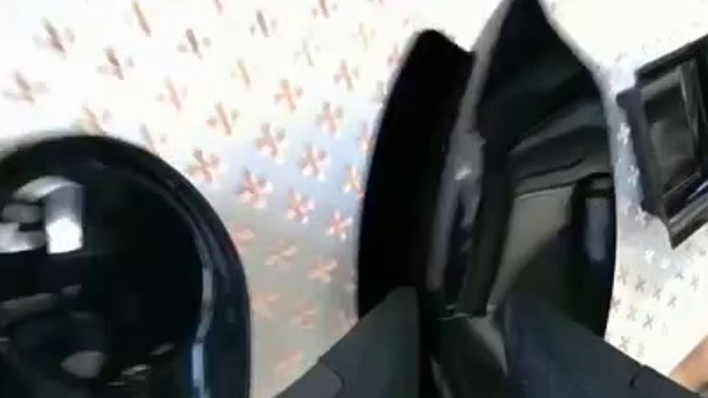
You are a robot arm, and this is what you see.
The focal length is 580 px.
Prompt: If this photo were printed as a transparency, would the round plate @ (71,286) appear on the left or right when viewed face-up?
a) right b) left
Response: b) left

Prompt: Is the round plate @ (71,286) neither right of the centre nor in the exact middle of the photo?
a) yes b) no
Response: a) yes

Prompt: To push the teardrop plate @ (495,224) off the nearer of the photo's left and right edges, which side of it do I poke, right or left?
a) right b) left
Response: b) left

